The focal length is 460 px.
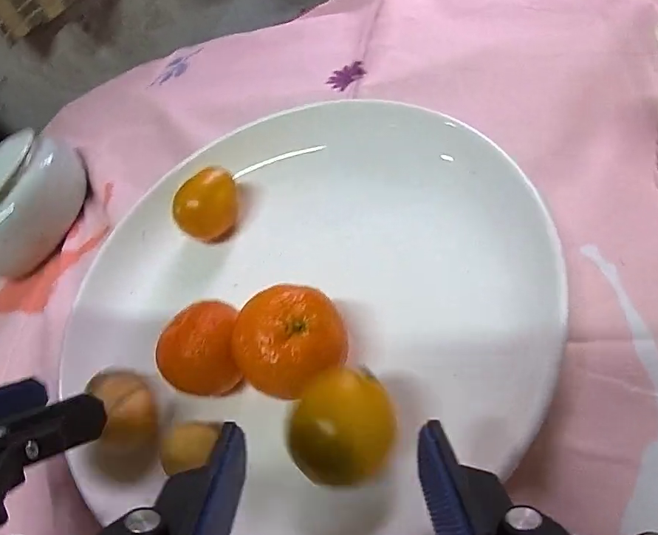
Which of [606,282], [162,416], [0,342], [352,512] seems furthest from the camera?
[0,342]

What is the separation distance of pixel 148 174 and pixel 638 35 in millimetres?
385

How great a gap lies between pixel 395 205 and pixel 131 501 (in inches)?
7.69

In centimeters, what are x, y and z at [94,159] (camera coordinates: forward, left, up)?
(38.0, 21.9, 10.7)

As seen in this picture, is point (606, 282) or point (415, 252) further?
point (415, 252)

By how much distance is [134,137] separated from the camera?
0.374 meters

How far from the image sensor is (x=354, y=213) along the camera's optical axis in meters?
0.242

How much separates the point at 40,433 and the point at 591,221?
250 millimetres

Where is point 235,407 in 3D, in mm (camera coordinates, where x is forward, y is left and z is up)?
(201, 44, -64)

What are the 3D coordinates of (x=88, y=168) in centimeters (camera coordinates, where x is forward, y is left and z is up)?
(37.7, 22.3, 9.8)

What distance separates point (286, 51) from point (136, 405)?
31.8 cm

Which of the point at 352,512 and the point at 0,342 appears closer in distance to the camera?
the point at 352,512

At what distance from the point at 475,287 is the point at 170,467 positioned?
15.4cm

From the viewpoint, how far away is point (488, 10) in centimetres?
30.9

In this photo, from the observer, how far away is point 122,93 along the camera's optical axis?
45.5 centimetres

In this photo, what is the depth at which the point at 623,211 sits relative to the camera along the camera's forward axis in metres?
0.189

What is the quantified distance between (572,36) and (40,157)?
423mm

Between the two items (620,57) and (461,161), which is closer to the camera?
(461,161)

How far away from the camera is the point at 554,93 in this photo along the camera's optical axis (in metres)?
0.240

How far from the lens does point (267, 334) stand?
0.169 meters

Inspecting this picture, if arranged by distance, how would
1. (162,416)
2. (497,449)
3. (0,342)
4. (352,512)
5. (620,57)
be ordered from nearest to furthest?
(497,449)
(352,512)
(162,416)
(620,57)
(0,342)

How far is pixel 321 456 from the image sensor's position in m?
0.143

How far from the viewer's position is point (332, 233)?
23.9 centimetres
